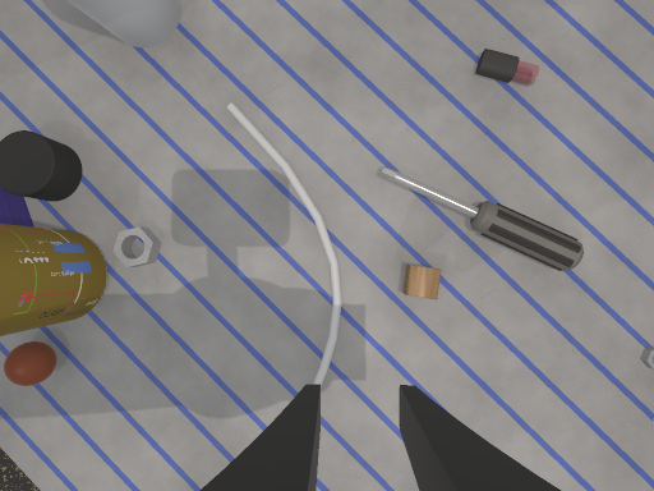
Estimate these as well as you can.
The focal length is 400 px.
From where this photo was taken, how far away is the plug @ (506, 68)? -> 273 mm
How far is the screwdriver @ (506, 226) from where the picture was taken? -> 261 mm
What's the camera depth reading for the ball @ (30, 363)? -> 268 mm
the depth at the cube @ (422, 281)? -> 264 mm
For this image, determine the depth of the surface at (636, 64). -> 282 mm
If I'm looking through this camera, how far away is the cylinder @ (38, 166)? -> 268 mm
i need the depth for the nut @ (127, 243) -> 287 mm
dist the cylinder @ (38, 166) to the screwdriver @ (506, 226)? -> 312 mm
